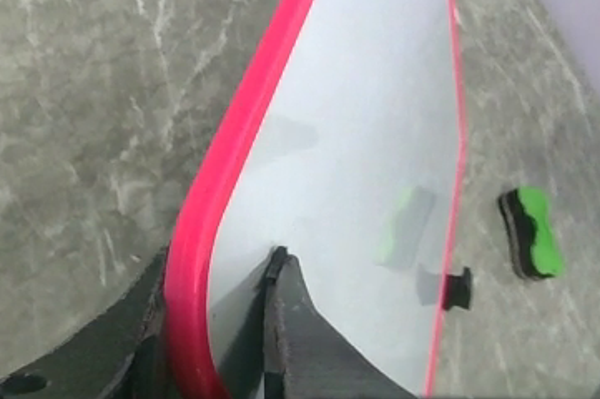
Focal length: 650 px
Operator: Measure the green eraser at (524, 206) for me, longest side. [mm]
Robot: 71 millimetres
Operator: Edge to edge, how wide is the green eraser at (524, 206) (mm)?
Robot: 32 millimetres
